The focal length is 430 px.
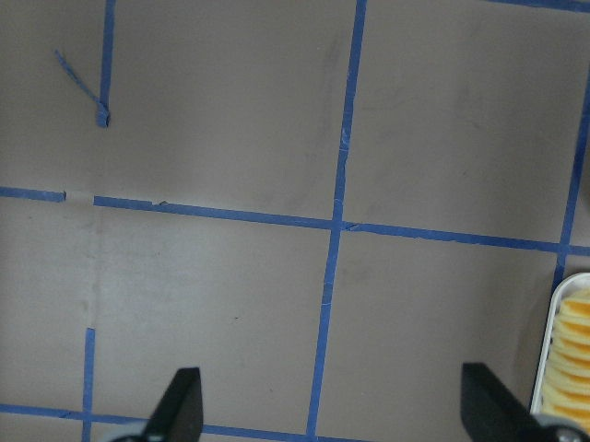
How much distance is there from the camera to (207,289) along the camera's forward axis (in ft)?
1.474

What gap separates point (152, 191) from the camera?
43.6 centimetres

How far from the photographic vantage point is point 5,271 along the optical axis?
445 millimetres

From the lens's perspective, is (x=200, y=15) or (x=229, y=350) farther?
(x=229, y=350)

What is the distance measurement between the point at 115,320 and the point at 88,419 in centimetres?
11.9

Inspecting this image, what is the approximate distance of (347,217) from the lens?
441mm

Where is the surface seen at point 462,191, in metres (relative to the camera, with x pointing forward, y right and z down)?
(0.437, 0.166, -0.028)

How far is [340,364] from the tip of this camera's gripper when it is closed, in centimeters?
31.7

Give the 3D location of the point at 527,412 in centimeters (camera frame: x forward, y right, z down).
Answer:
(11.4, 6.1, 5.2)

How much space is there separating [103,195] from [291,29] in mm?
252

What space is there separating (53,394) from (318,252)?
1.081 feet

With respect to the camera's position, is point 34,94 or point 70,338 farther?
point 70,338

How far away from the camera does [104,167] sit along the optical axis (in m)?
0.432

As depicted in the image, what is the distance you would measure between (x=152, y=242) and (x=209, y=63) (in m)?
0.190

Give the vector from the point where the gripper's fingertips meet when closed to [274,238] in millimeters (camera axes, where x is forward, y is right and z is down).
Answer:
(284, -38, -38)

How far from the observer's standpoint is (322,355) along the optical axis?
18.06 inches

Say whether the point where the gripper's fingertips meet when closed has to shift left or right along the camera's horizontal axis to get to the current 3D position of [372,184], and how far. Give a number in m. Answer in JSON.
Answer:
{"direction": "right", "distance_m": 0.063}

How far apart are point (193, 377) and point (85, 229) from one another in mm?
358

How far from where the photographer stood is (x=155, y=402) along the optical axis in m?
0.465

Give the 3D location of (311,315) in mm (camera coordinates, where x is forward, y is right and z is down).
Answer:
(453, 11, 104)

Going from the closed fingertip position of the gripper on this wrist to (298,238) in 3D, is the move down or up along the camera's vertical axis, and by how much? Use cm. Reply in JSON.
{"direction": "up", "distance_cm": 3.9}

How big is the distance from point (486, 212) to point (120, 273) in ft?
1.266

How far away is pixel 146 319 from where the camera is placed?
1.486 feet

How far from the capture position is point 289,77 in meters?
0.424

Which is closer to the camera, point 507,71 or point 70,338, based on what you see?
point 507,71
